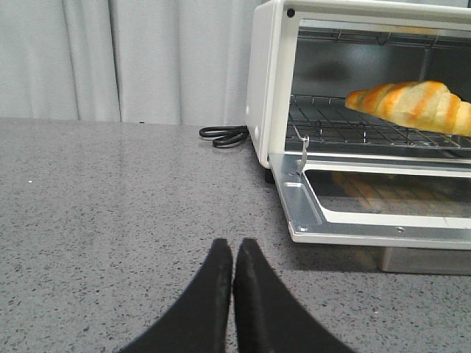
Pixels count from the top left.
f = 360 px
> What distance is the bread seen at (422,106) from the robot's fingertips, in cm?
35.5 cm.
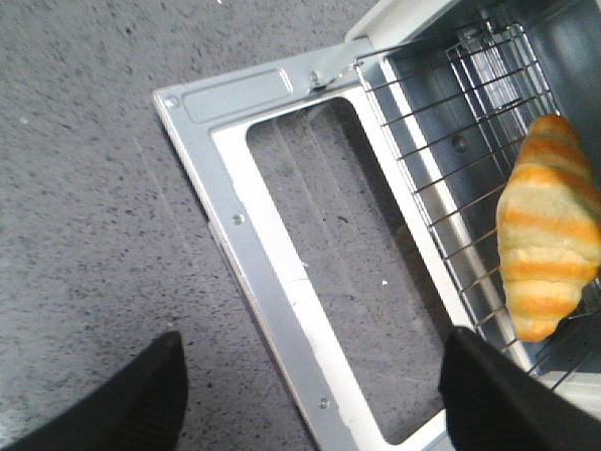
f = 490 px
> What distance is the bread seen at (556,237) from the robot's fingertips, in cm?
22.8 cm.
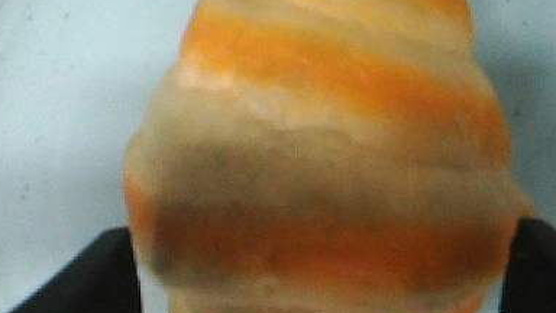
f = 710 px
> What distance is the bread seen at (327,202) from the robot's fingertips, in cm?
1.2 cm.
